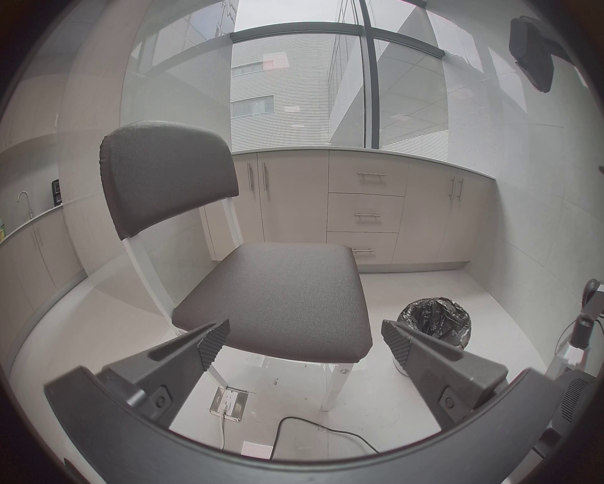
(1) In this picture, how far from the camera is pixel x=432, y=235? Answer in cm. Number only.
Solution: 90.7
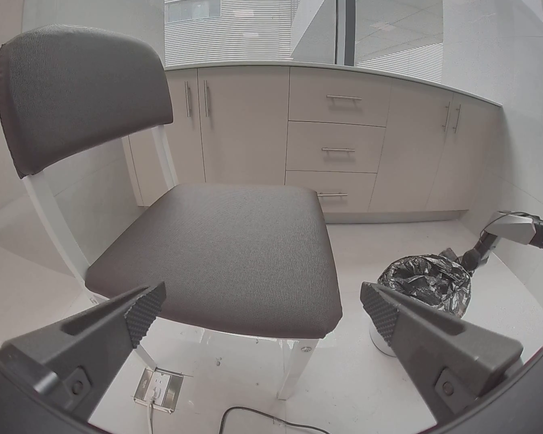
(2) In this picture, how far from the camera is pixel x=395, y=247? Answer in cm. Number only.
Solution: 100.2
